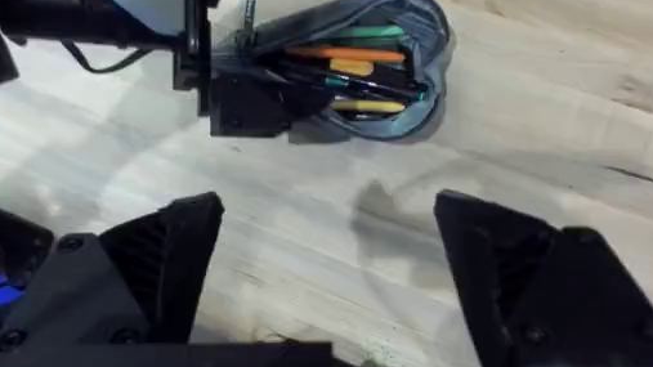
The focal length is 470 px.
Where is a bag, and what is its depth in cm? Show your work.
Position in the image: (401, 5)
Edges: (318, 7), (358, 136)
Span in pixels = √((358 − 318)² + (136 − 7)²) = 135 px
Physical span ≈ 11.9 cm
Depth = focal length × physical span ÷ span in pixels = 470 × 11.9 ÷ 135 = 41.4 cm
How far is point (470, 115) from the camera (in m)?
0.459
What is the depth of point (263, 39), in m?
0.410
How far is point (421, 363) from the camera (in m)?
0.476
